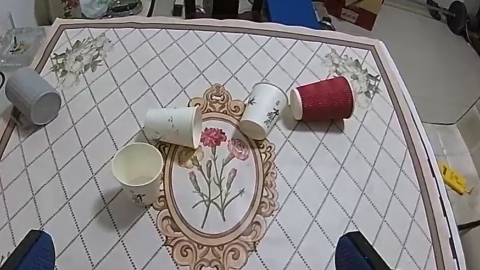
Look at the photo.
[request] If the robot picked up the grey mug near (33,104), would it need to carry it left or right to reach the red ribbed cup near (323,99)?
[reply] Right.
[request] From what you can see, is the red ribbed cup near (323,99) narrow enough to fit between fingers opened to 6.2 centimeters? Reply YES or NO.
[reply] NO.
